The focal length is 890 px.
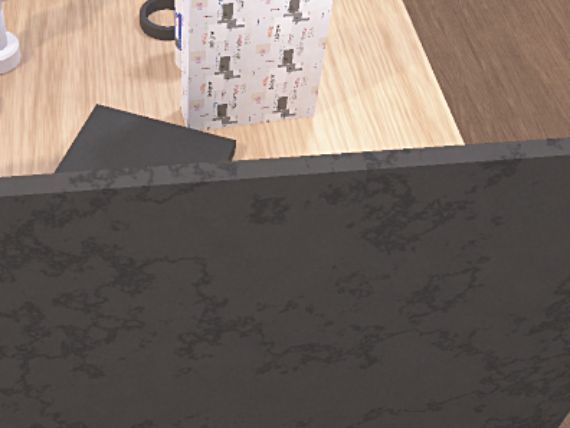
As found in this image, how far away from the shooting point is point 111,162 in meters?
1.27

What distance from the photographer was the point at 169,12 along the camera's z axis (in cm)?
153.9

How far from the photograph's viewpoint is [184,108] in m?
1.35

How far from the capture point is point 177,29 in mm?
1390

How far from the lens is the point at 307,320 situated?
0.89 meters

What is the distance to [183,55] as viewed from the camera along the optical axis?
1285mm

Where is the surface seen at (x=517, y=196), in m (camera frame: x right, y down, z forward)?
(0.204, -0.016, 0.794)

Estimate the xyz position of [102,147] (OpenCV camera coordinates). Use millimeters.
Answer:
(-265, -96, 1287)

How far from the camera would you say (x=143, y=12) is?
1495 millimetres

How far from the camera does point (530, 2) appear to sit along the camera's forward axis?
2738mm

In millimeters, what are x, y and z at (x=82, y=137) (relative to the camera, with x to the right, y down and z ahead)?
(-297, -112, 1296)

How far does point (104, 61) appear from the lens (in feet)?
4.74
